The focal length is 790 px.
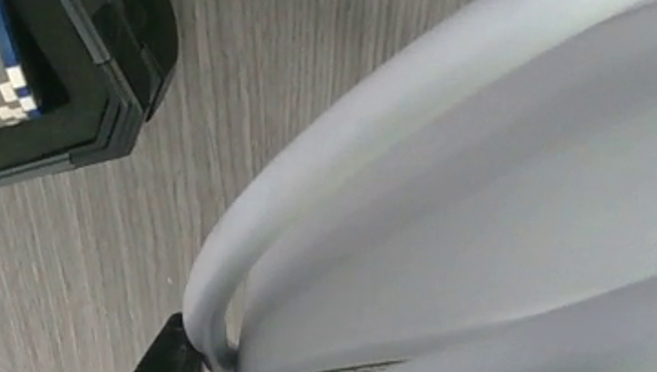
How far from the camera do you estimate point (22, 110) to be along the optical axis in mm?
187

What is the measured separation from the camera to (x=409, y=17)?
0.741 ft

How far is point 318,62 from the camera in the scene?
0.779 ft

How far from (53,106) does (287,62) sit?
0.073 m

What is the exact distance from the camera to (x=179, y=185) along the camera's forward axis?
272mm

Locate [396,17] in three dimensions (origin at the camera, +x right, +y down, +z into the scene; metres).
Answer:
(0.018, -0.047, 0.227)

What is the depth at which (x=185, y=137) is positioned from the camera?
10.24 inches

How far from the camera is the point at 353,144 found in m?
0.096

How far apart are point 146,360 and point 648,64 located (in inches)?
2.94

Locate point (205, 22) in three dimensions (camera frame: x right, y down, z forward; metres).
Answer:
(-0.037, -0.048, 0.235)

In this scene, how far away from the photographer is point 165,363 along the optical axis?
107mm

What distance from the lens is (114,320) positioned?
318 millimetres

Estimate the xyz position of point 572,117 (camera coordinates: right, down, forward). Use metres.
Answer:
(0.028, -0.008, 0.095)

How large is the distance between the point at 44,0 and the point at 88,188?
111 millimetres

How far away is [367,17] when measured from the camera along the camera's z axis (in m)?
0.228
